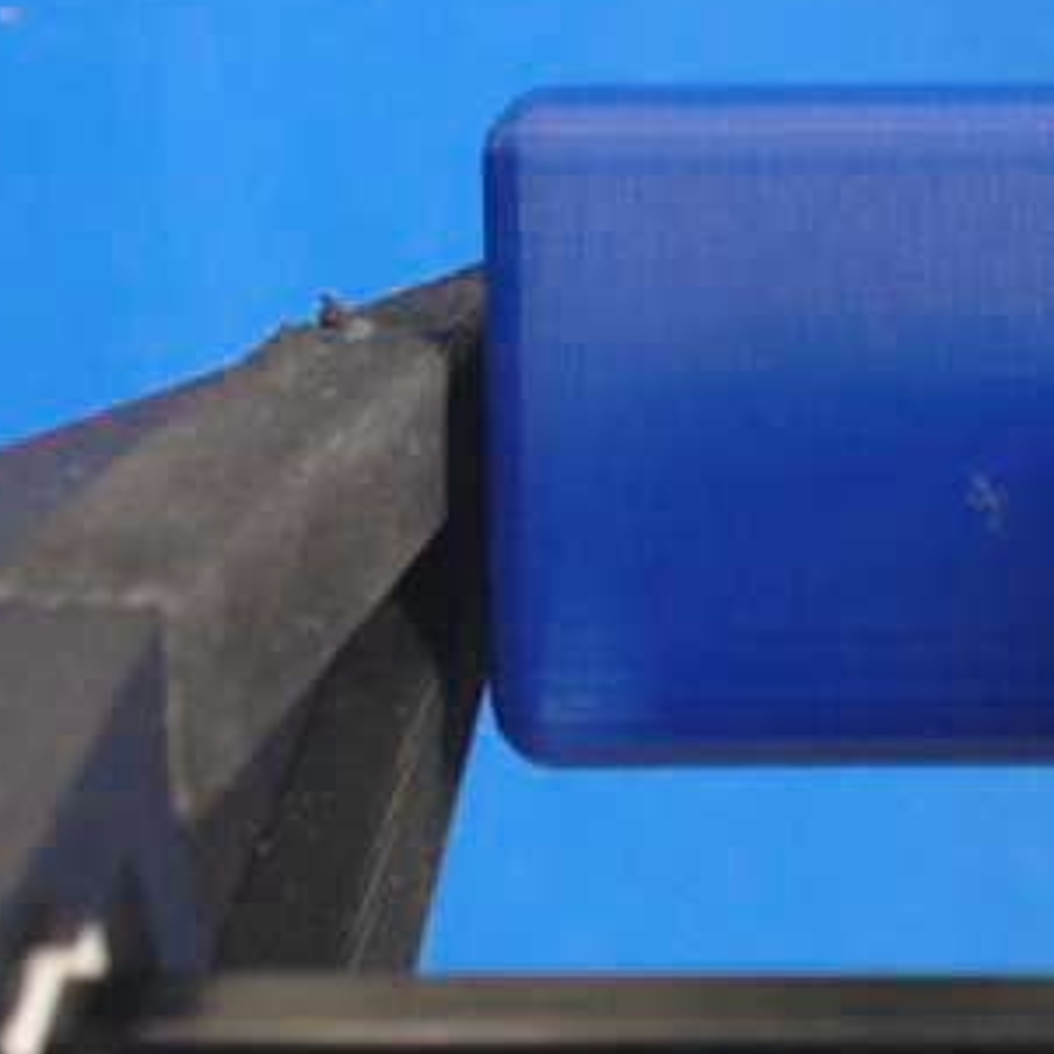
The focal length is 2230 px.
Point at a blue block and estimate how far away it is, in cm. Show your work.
Position in the image: (828, 425)
Edge pixels: (829, 89), (829, 761)
Size in the image = 761 − 89 = 672 px
Physical size ≈ 4.1 cm
Distance from the camera = focal length × physical size / size in the image = 2230 × 4.1 / 672 = 13.6 cm
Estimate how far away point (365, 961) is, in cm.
12.9
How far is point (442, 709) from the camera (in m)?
0.143
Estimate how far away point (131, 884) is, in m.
0.098
